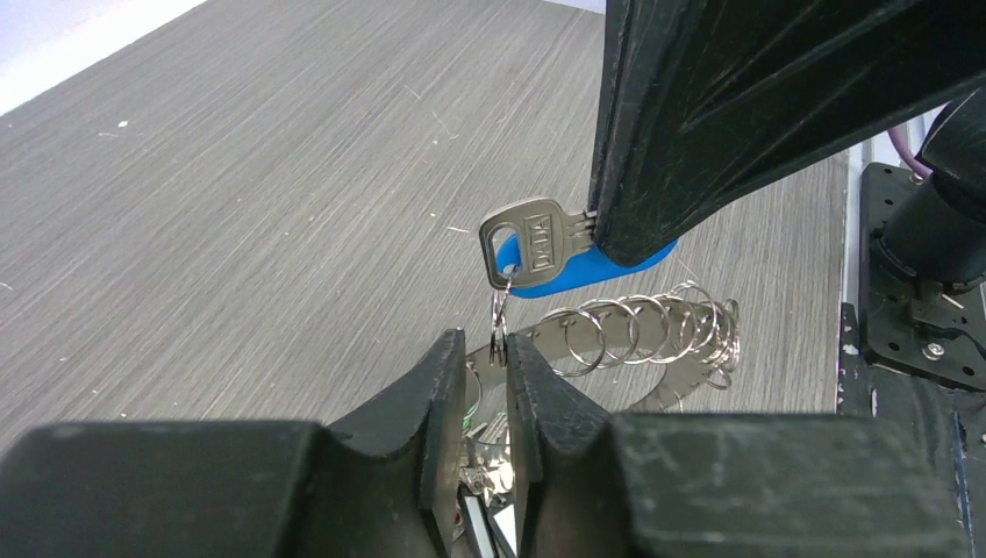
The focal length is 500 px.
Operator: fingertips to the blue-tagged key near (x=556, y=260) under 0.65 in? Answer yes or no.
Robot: no
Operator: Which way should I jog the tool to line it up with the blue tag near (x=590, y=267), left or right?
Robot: Should be right.
